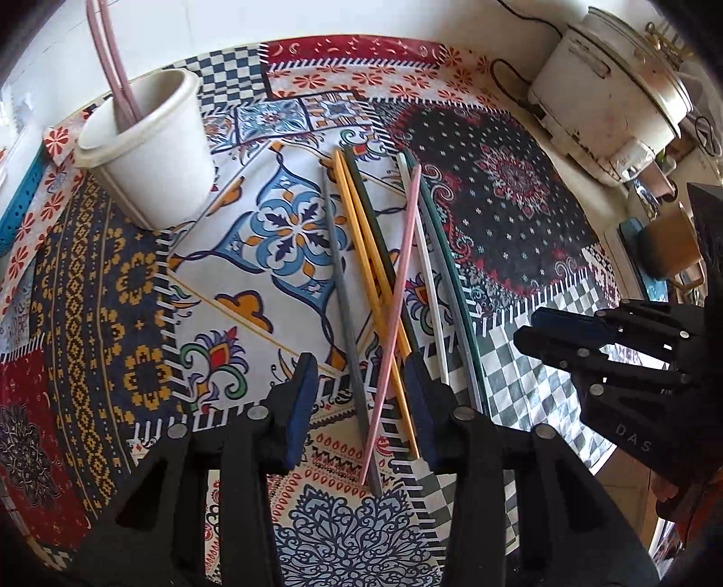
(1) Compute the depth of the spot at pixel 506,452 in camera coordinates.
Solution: 6.3 cm
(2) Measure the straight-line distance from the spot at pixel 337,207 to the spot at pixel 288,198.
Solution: 3.7 cm
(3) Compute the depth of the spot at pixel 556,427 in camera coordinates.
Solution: 16.8 cm
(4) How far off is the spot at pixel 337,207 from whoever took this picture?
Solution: 19.6 cm
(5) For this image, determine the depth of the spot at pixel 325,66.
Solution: 27.0 cm
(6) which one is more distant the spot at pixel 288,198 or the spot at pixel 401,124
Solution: The spot at pixel 401,124
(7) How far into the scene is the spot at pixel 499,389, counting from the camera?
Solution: 17.2 cm
